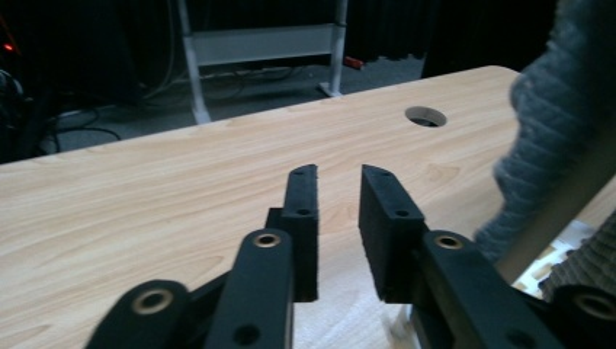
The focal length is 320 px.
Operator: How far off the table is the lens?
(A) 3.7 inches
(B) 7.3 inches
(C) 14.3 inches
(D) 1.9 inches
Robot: (B)
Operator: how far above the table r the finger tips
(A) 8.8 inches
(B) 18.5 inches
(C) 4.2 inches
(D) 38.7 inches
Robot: (C)
